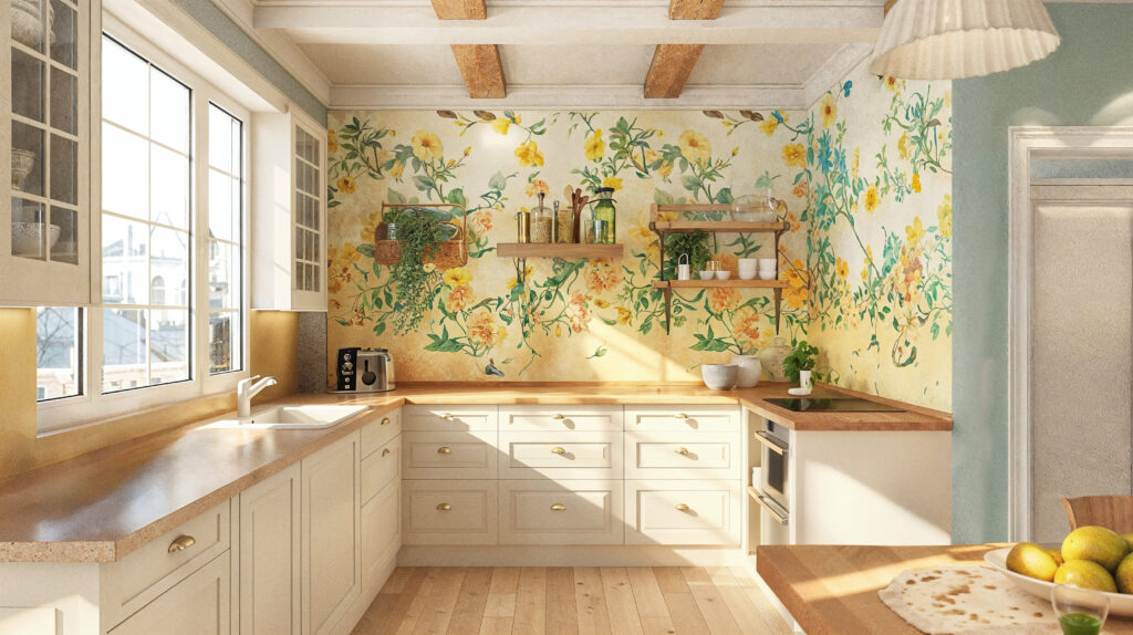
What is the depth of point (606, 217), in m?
4.023
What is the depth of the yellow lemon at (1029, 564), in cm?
113.1
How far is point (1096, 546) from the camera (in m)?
1.088
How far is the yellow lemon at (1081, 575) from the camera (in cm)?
105.1
